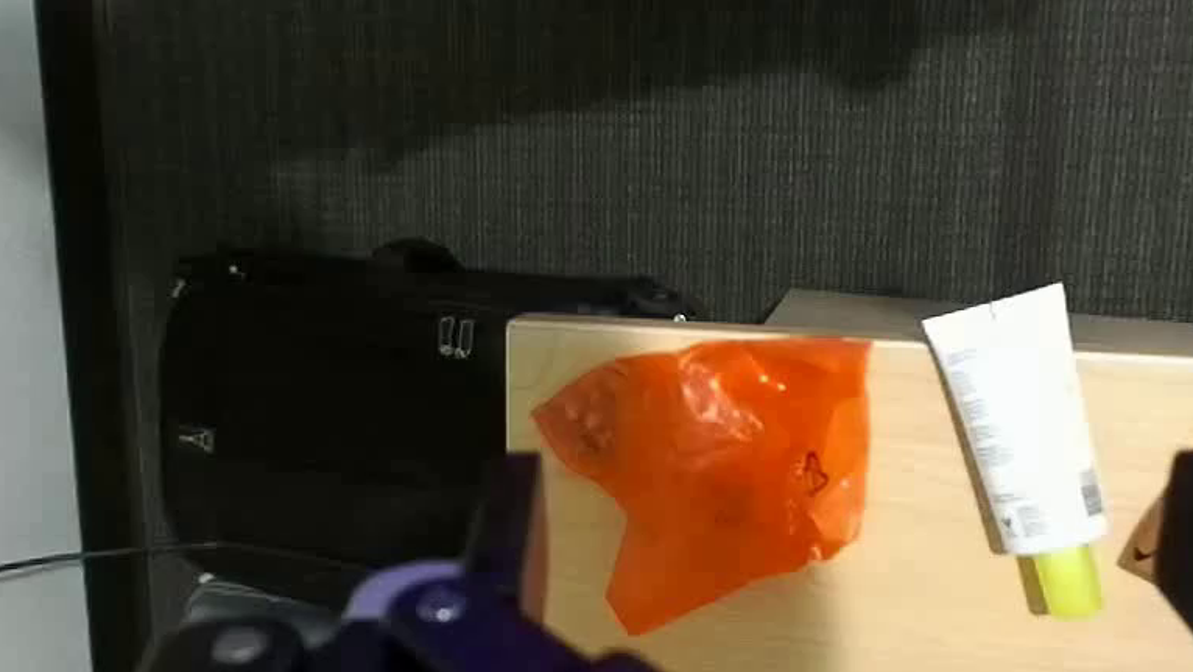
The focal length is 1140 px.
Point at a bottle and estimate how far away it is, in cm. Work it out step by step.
Pixel: (1024, 431)
Edges: (991, 303), (1077, 618)
Size in the image = sqrt((1077 - 991)**2 + (618 - 303)**2) = 327 px
Real size ~ 12.6 cm
Depth = focal length * real size / size in the image = 1140 * 12.6 / 327 = 43.9 cm
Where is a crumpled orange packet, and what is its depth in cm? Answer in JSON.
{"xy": [718, 463], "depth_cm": 46.6}
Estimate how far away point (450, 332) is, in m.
1.061
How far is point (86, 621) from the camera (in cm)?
141.1
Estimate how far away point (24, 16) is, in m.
1.255
